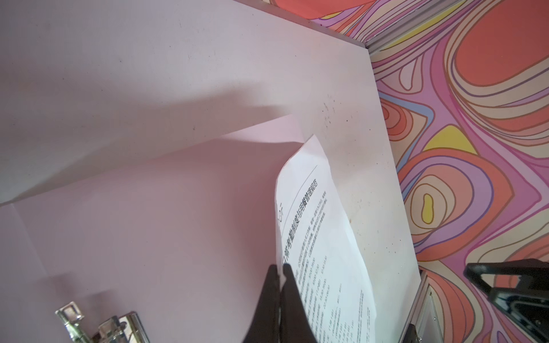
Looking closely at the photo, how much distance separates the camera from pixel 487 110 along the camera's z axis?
1.561 ft

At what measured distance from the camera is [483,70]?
0.468m

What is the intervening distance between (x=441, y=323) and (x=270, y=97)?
0.893 m

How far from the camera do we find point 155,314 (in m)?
0.171

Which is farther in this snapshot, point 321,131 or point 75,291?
point 321,131

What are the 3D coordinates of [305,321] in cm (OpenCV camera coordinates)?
(1.0, 4.6, 6.2)

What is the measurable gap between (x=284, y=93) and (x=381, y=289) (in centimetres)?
45.3

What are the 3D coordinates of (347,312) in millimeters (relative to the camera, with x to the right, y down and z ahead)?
(71, 133, 189)

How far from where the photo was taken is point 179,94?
0.211 metres

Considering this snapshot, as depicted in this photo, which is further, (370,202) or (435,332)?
(435,332)

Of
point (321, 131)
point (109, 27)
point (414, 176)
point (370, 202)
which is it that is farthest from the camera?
point (414, 176)

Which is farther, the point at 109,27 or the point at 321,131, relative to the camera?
the point at 321,131

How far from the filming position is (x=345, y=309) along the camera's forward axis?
18.7cm

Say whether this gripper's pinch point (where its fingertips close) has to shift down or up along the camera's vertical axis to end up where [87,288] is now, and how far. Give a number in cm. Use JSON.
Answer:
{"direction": "down", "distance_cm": 3.5}

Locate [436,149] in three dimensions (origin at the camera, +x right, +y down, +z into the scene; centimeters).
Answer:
(47.3, -5.3, 56.5)

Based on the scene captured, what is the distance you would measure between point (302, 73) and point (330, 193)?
0.769ft

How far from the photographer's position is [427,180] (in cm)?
59.6

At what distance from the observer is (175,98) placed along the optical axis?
20.7 cm

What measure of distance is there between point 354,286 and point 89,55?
0.333 m

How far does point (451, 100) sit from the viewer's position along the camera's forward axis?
20.50 inches

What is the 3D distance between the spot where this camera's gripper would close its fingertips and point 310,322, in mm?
66

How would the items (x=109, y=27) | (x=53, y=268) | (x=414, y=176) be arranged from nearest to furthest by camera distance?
1. (x=53, y=268)
2. (x=109, y=27)
3. (x=414, y=176)

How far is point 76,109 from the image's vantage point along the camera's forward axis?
6.19 inches

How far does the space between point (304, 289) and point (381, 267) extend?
1.333 feet

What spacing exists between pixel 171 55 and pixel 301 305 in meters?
0.250

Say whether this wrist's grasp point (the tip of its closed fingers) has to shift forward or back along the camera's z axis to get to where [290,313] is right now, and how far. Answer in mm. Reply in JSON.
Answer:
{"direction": "back", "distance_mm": 29}

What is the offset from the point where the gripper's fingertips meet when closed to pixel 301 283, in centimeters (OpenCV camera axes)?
(2.0, 2.8, 4.7)
